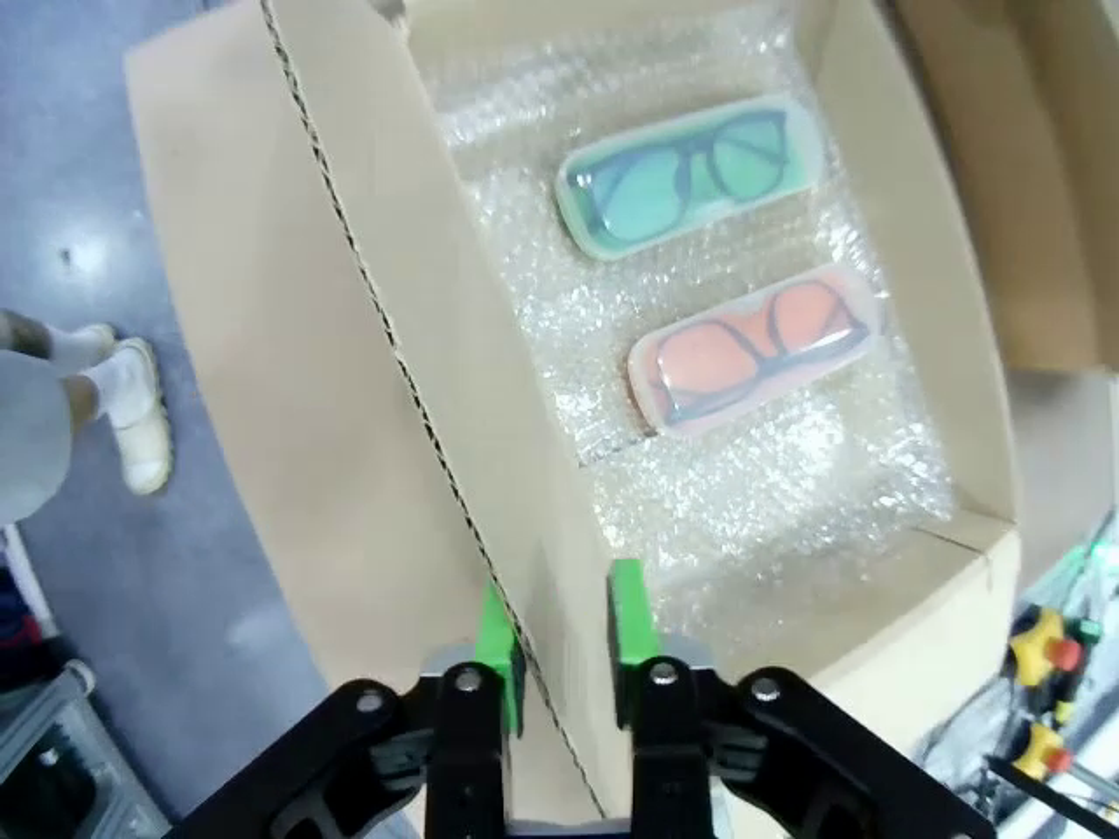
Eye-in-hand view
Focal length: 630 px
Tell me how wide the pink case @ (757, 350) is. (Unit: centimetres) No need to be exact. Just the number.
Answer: 6
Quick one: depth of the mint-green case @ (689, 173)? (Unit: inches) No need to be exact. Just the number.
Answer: 13
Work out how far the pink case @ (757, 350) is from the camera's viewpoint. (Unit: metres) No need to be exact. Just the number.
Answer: 0.36
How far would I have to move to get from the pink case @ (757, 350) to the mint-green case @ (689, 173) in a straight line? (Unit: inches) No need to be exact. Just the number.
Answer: 4
